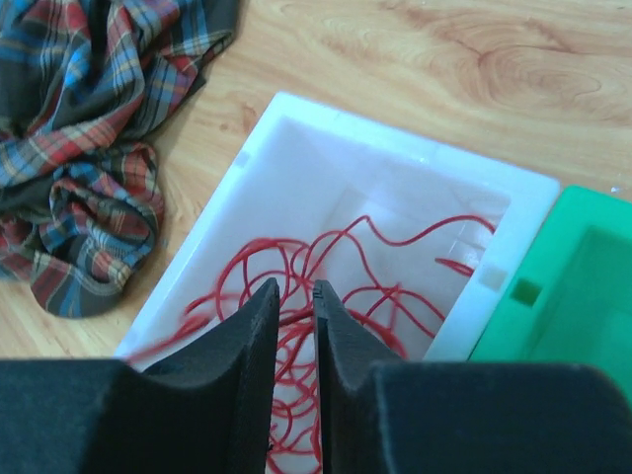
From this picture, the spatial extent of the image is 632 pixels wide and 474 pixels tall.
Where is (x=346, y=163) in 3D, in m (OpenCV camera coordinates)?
(0.013, -0.032, 0.186)

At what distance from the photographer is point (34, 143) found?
0.291 meters

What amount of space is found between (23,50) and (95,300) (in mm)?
187

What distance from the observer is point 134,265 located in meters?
0.276

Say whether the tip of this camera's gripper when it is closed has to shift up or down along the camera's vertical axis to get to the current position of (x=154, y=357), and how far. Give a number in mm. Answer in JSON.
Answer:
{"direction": "down", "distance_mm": 33}

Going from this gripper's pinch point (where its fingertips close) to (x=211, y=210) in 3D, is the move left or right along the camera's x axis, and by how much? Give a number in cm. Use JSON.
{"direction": "left", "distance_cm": 3.8}

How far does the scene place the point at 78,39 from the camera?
11.94 inches

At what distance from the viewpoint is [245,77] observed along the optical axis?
31.9 centimetres

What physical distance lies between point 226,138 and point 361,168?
0.513 ft

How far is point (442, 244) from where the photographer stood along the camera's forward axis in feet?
0.676

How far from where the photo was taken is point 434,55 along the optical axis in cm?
25.2

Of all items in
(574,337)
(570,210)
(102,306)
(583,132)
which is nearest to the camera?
(570,210)

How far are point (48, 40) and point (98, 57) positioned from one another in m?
0.040

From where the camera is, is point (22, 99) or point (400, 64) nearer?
point (400, 64)

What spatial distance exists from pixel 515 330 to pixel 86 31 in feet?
1.125

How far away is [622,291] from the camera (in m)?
0.145

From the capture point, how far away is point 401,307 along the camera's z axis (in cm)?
20.6

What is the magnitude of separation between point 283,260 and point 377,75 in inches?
5.31

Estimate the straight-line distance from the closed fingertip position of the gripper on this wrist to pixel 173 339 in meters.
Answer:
0.072

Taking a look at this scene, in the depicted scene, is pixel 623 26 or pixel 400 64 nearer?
pixel 623 26

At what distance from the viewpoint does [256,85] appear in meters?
0.311

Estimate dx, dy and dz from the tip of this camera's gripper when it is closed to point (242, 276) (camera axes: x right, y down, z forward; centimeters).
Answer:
(-2.8, 0.0, 5.1)

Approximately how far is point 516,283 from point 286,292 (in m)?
0.130

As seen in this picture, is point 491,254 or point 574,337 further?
point 574,337

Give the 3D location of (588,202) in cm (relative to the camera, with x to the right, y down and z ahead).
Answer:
(7.6, -1.0, 11.8)

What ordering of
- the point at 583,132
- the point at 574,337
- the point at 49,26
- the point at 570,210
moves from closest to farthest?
1. the point at 570,210
2. the point at 574,337
3. the point at 583,132
4. the point at 49,26

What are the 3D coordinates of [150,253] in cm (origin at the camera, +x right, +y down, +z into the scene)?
(-11.7, 1.2, 30.1)
